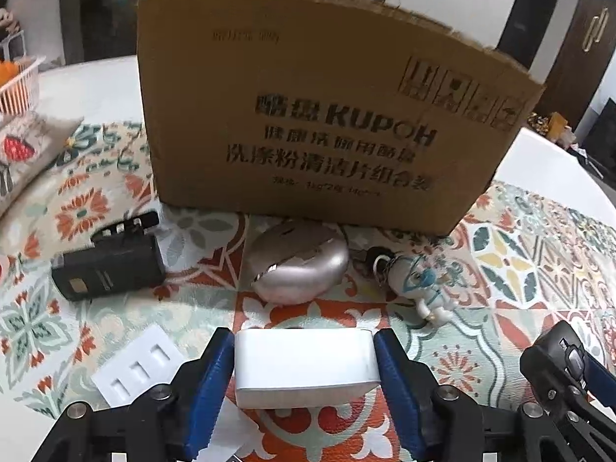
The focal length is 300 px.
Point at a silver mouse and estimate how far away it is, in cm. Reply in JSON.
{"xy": [299, 262], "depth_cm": 16.1}
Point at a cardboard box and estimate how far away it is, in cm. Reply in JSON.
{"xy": [317, 120], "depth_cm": 14.8}
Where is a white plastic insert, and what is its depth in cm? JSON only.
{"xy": [137, 361], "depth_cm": 12.5}
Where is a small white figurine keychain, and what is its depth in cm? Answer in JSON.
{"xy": [426, 288], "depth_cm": 17.3}
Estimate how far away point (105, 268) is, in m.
0.14
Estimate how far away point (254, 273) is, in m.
0.16
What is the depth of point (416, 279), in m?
0.17
